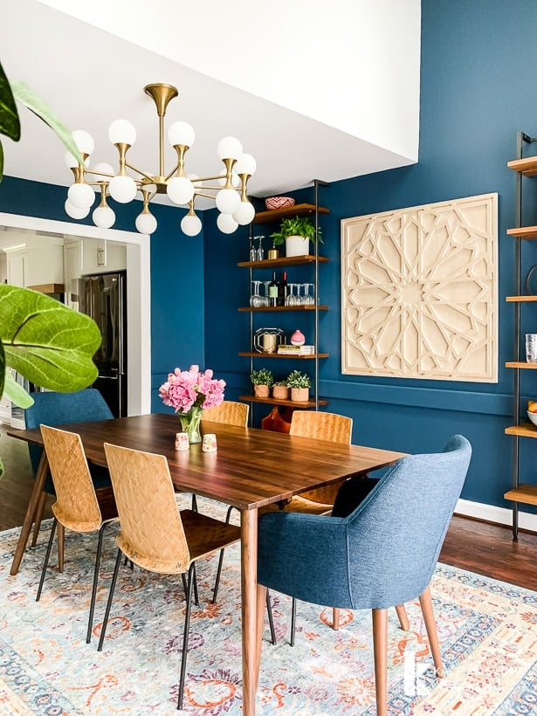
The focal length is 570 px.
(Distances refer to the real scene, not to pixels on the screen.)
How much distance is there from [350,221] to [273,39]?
5.57 ft

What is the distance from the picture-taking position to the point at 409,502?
63.5 inches

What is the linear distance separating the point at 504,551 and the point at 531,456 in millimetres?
648

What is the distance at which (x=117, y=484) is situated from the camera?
6.53 feet

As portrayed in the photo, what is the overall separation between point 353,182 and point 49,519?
319 centimetres

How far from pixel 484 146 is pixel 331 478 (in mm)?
2633

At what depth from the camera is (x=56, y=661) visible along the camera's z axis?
2088 millimetres

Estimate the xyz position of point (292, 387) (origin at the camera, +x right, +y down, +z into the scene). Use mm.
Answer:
(185, 229, 4465)

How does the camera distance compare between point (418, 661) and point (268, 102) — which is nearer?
point (418, 661)

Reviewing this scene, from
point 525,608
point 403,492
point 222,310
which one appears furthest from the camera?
point 222,310

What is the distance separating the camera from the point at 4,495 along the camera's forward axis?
13.5 feet

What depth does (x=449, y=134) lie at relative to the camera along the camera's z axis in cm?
372

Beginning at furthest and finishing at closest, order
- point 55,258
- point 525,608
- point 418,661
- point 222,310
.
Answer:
point 55,258 → point 222,310 → point 525,608 → point 418,661

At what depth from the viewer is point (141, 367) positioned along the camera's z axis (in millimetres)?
5020

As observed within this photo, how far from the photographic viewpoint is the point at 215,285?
539 centimetres

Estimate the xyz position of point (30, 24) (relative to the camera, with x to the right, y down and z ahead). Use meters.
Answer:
(-0.87, -1.22, 2.09)

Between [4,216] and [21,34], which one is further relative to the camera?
[4,216]

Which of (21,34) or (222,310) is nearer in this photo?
(21,34)

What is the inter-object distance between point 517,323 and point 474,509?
4.13 ft

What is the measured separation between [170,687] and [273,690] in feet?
1.14

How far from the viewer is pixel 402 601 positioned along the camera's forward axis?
1722 millimetres

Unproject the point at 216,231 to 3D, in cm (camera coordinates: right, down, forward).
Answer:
(-48, -118, 534)

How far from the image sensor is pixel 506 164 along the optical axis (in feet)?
11.4
